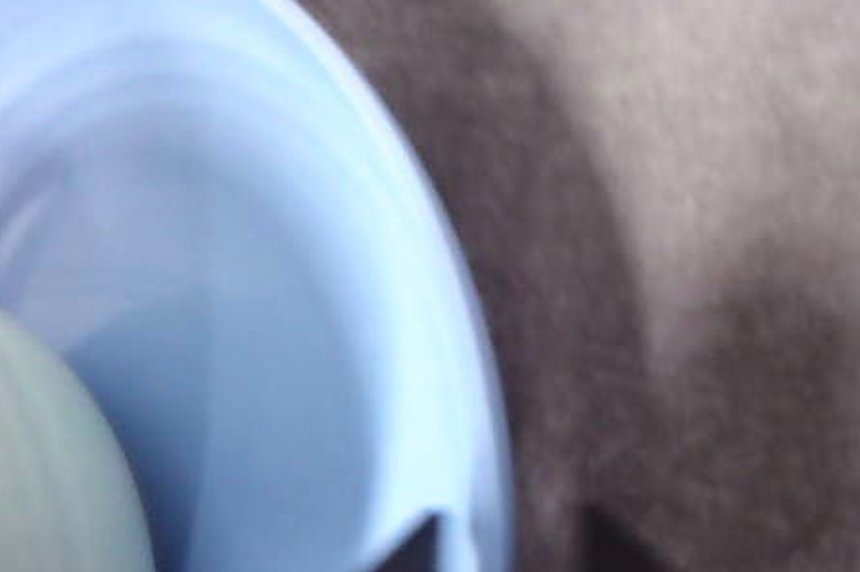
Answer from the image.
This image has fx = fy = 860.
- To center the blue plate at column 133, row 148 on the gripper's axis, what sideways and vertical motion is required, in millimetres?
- left: 74 mm, up: 43 mm
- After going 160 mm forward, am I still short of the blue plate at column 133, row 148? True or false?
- false
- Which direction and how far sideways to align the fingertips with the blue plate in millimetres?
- left: 74 mm
